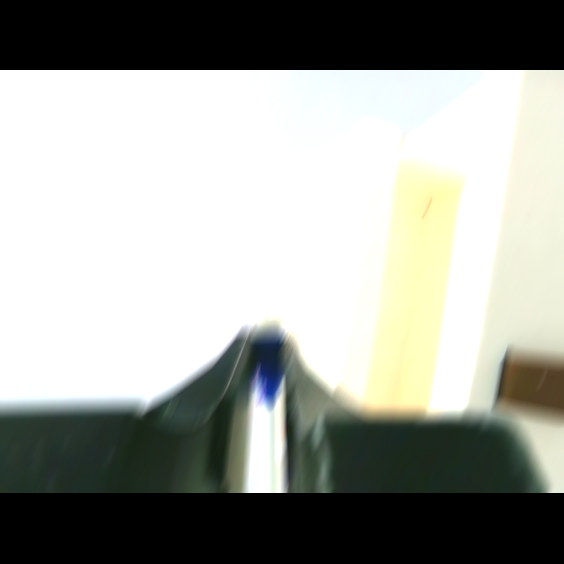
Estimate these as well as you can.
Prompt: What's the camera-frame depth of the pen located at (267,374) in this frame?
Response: ~0.143 metres

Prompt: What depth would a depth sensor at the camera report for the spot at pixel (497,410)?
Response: ~0.131 metres

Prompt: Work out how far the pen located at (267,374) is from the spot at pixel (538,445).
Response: ~0.109 metres

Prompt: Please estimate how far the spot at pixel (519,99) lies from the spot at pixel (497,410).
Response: ~0.118 metres

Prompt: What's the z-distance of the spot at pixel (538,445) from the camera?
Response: ~0.132 metres

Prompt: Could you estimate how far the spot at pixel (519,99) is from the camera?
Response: ~0.127 metres

